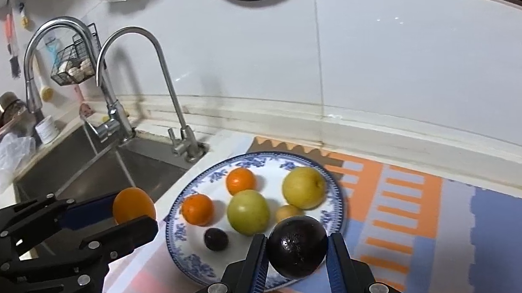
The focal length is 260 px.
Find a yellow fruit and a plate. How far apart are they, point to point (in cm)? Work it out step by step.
Yellow fruit: at (304, 187), depth ≈ 28.0 cm
Plate: at (337, 214), depth ≈ 27.9 cm
Difference across the image ≈ 4.7 cm
Depth difference = 28.0 - 27.9 = 0.1 cm
Total distance = √(difference across the image² + depth difference²) = √(4.7² + 0.1²) = 4.7 cm
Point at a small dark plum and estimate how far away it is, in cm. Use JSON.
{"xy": [216, 239], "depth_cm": 25.9}
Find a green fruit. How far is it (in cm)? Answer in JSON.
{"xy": [248, 211], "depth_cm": 26.2}
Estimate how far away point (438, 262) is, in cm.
22.8
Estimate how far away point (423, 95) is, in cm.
30.2
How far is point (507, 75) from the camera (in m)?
0.226
